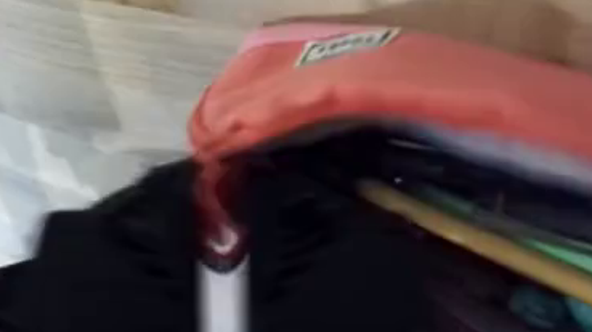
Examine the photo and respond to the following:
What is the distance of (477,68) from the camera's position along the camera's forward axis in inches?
7.98

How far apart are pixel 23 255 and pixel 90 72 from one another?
0.198 m

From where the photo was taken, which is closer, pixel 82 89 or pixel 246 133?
pixel 246 133

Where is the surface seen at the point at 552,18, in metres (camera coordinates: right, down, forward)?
(0.092, -0.054, 0.223)

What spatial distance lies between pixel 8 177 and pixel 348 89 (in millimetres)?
301

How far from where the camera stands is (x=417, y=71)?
0.663 feet

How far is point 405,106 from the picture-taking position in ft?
0.642

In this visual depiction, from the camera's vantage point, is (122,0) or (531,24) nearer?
(531,24)

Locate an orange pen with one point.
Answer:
(475,244)

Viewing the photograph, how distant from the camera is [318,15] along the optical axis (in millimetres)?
255

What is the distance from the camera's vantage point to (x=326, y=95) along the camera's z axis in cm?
20.0

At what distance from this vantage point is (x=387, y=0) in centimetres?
24.1

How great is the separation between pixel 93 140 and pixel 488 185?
0.228 m

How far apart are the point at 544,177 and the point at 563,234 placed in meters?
0.028

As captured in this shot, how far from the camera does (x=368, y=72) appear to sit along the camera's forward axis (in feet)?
0.667

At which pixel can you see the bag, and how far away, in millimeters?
[469, 117], 178 millimeters

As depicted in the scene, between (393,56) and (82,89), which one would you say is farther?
(82,89)

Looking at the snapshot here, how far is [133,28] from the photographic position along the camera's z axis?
11.62 inches

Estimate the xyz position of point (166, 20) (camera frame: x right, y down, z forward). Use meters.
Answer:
(-0.065, -0.073, 0.286)
